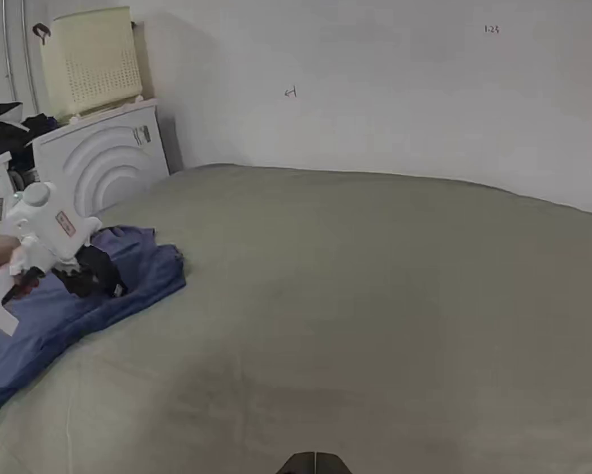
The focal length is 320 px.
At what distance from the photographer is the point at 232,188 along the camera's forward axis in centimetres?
95.8

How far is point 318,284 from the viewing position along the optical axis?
1.431ft

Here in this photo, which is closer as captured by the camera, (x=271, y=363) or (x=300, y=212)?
(x=271, y=363)

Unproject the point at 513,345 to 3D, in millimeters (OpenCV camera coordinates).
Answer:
(240, 107, 285)

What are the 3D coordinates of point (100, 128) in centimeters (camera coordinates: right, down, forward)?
(-72.7, -44.7, 105.6)

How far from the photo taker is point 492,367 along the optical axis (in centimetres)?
26.3

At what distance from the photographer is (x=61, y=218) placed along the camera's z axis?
380 mm

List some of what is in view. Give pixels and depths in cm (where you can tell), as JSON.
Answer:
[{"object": "cream basket", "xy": [86, 56]}, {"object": "shirt", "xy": [39, 339], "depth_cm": 38.0}]

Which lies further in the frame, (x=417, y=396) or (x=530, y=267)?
(x=530, y=267)

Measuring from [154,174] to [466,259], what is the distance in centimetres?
125.5

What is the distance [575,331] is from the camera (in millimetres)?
285

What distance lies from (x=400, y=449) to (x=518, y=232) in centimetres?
52.6

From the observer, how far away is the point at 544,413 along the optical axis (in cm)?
20.1

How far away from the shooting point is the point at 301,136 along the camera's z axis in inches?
44.40

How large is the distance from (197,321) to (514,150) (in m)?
0.91

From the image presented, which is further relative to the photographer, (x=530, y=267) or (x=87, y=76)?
(x=87, y=76)

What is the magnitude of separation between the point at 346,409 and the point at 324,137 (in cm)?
96.9

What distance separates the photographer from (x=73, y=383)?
314mm
